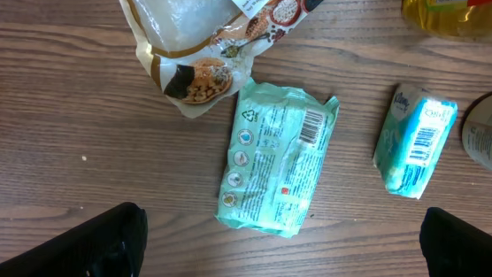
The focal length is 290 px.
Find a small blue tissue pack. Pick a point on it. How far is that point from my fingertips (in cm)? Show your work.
Where the fingertips would meet: at (278, 219), depth: about 9.5 cm
Small blue tissue pack: at (423, 113), depth: about 18.7 cm
Ahead = object depth - fingertip depth = 18.7 - 9.5 = 9.2 cm
Right of the fingertips: about 9.3 cm
Down from the fingertips: about -3.6 cm
Distance = sqrt(ahead^2 + right^2 + down^2) = sqrt(9.2^2 + 9.3^2 + (-3.6)^2) = 13.6 cm
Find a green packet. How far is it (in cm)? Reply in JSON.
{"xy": [283, 123], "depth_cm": 21.7}
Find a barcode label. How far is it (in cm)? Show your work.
Position in the image: (312, 126)
Edge pixels: (307, 144), (316, 111)
Size in the image = sqrt((316 - 307)^2 + (144 - 111)^2) = 34 px
True size: about 2.6 cm
Depth = focal length * true size / size in the image = 290 * 2.6 / 34 = 22.2 cm
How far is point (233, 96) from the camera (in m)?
0.233
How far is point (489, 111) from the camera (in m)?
0.220
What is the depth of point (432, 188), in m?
0.263
